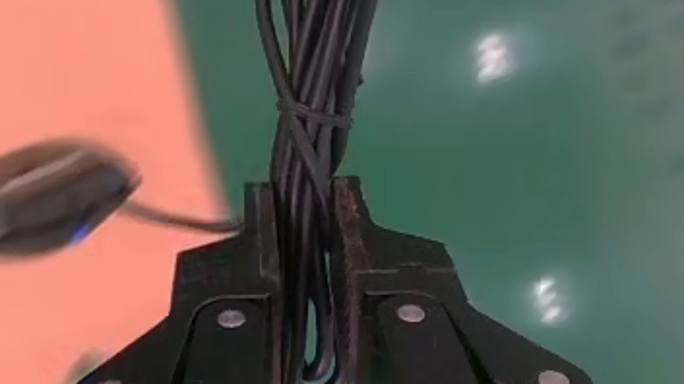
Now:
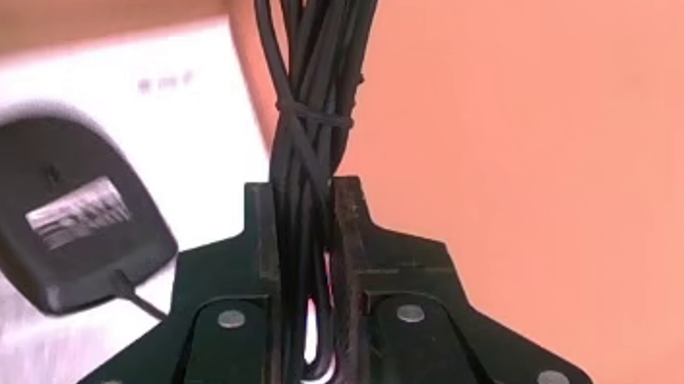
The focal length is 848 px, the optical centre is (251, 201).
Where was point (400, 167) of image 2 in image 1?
out of view
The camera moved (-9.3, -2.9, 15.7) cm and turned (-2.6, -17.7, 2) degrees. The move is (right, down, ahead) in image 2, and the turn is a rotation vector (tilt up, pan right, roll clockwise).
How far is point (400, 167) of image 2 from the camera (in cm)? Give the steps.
Match in image 1: out of view, so can't triangulate
Depth by eye ≈ 36.4 cm
